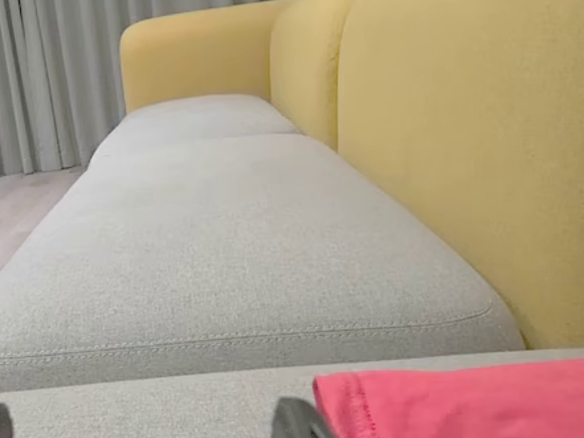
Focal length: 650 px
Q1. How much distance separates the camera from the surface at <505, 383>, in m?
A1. 0.261m

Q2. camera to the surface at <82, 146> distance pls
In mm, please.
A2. 3595mm

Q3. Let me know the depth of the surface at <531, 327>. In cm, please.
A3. 65.1cm

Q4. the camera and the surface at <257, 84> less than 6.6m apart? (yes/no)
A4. Yes

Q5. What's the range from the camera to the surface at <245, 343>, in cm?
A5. 56.9cm

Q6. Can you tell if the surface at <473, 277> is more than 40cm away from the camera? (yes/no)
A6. Yes

